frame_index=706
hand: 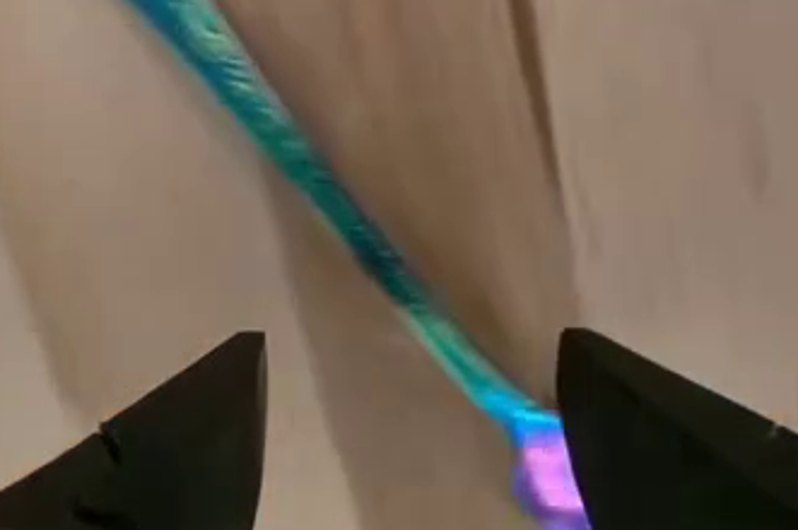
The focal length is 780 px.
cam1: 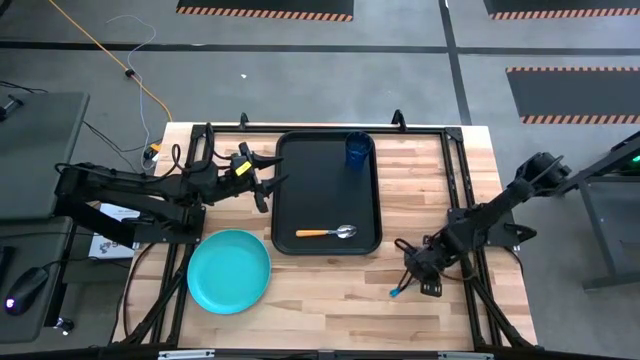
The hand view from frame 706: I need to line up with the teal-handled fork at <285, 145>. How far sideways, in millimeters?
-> 20 mm left
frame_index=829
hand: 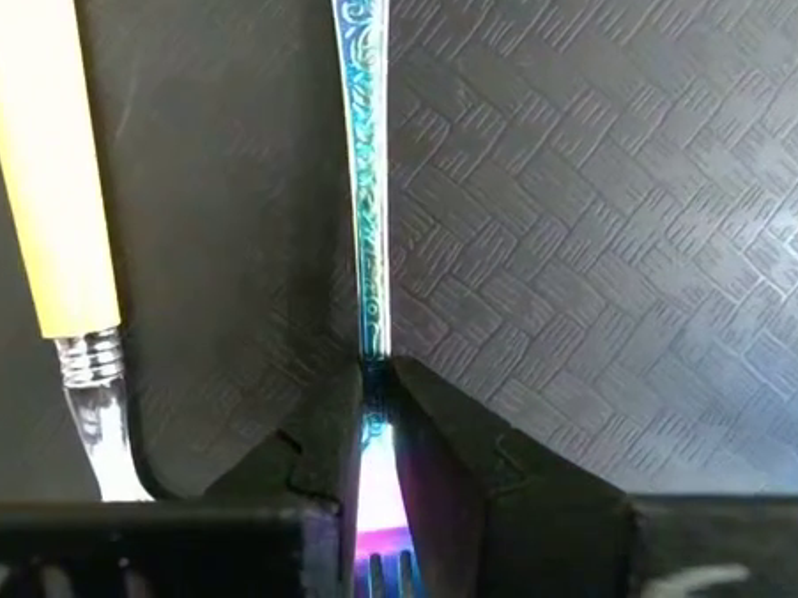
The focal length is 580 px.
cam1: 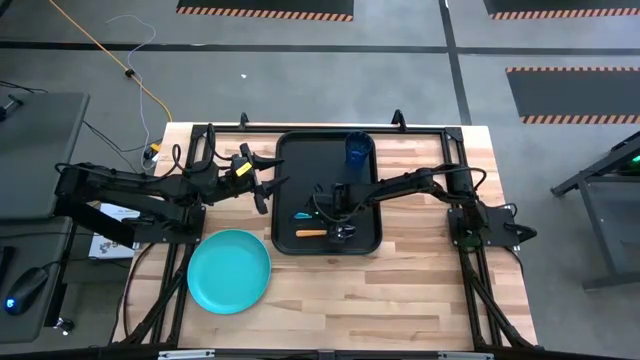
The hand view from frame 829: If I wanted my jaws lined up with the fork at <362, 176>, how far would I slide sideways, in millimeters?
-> 4 mm left
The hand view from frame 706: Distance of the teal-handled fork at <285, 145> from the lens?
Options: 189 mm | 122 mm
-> 122 mm
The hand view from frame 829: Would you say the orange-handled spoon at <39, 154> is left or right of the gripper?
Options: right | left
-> left
